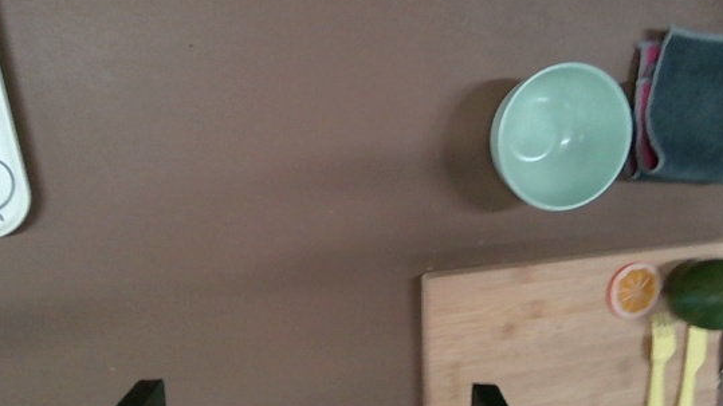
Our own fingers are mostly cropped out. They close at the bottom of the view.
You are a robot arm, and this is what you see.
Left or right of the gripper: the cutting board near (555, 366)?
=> right
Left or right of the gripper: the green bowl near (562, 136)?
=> right
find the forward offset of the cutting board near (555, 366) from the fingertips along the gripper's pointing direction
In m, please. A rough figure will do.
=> 0.33
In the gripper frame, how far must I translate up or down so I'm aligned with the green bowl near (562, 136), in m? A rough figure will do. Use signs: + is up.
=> 0.09
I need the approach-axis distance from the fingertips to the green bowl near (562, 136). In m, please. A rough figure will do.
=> 0.31
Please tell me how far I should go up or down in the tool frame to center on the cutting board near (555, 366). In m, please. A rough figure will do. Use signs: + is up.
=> -0.14
